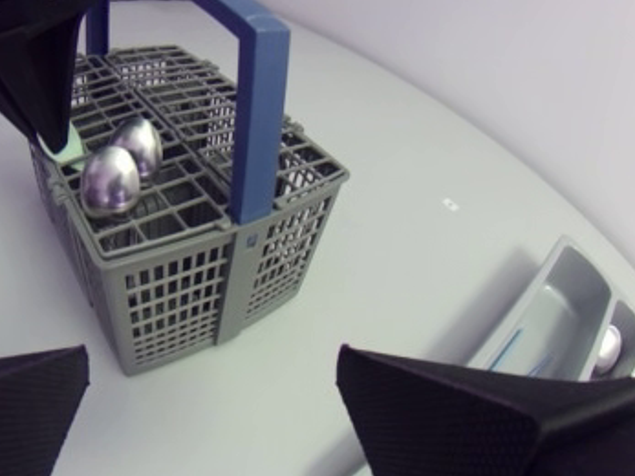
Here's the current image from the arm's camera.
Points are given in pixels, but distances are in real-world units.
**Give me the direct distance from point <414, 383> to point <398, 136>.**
As the crow flies, point <414, 383> to point <398, 136> is 51.8 centimeters.

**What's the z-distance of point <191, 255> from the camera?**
Relative to the camera, point <191, 255> sits at a depth of 17.9 centimeters.

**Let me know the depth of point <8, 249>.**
The distance between the lens and point <8, 249> is 26.9 centimeters.

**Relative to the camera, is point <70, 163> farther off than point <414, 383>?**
Yes.

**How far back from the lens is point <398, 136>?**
From where the picture was taken, point <398, 136> is about 55.6 centimeters away.

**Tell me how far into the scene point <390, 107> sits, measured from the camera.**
In this image, the depth of point <390, 107> is roughly 62.6 centimeters.

